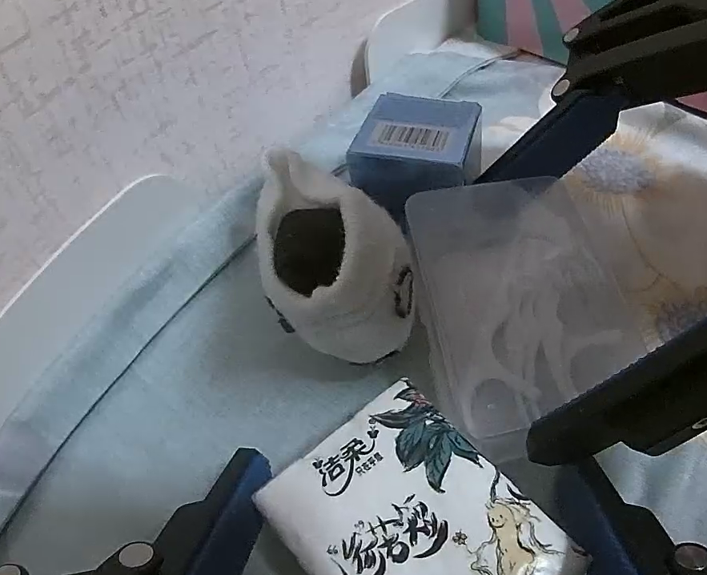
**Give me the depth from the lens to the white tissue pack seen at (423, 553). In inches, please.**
3 in

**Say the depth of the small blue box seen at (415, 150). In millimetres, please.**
152 mm

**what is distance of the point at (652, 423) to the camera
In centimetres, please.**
8 cm

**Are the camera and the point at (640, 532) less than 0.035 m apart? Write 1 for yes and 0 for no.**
0

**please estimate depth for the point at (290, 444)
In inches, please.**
5 in

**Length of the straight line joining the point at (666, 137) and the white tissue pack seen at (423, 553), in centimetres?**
20 cm

